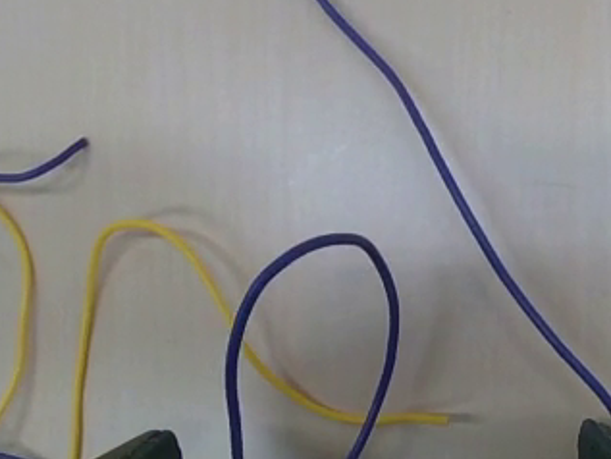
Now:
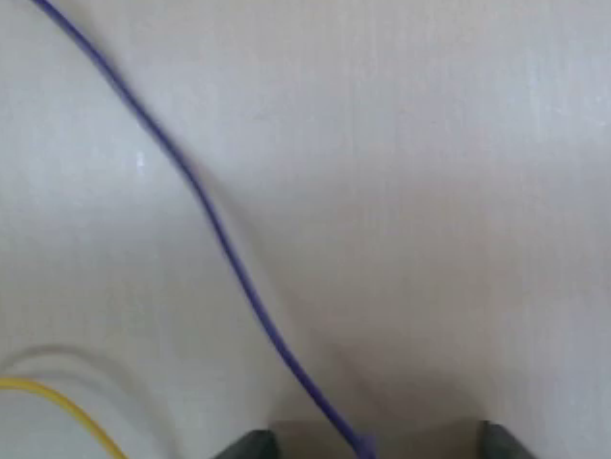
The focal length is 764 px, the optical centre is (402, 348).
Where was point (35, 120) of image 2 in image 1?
[198, 19]
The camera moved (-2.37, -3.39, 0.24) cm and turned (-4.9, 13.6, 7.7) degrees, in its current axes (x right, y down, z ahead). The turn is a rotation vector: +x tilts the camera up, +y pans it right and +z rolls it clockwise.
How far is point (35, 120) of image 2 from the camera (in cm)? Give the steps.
Same point in image 1: (198, 19)
Lens distortion: small
Without the rotation = (198, 19) rotated by (4.9, -13.6, -7.7) degrees = (-84, -55)
Parallax in y = -55 − 120 = -175 px
Pixels from centre = -55 − 348 = -403 px
Depth = (focal length × move down − pixels from centre × move ahead) / parallax = (764 × (-3.39) − (-403) × 0.24) / (-175) = (-2589.96 − (-96.72)) / (-175) = -2493.24 / (-175) = 14.2 cm
